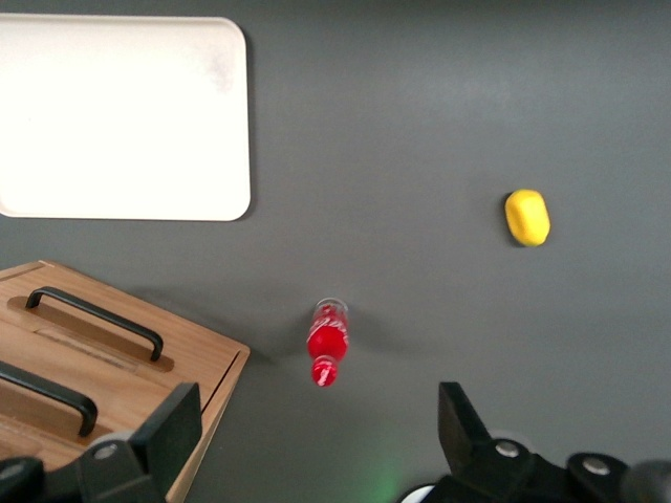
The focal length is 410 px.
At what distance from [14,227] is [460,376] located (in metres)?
0.72

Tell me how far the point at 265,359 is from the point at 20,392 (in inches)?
12.90

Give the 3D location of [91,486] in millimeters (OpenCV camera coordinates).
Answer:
(-51, 49, 83)

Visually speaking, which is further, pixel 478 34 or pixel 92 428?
pixel 478 34

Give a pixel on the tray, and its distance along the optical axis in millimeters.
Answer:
(116, 116), 556 millimeters

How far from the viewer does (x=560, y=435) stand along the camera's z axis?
0.67 m

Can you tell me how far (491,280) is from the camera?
610 millimetres

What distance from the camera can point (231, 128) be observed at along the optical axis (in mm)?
558

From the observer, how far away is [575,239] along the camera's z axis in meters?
0.60

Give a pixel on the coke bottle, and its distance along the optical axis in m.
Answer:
(326,347), 0.483 m

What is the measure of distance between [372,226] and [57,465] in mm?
438

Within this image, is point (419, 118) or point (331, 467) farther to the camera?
point (331, 467)

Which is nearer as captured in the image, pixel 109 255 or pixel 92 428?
pixel 92 428

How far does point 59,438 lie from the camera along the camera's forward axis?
0.34 meters

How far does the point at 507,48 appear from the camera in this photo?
0.54 m

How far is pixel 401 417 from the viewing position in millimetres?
661

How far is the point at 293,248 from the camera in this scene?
23.57 inches

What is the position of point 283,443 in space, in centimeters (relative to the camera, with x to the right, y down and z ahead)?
(-9.5, 32.1, 67.2)

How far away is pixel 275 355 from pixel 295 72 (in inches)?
16.49
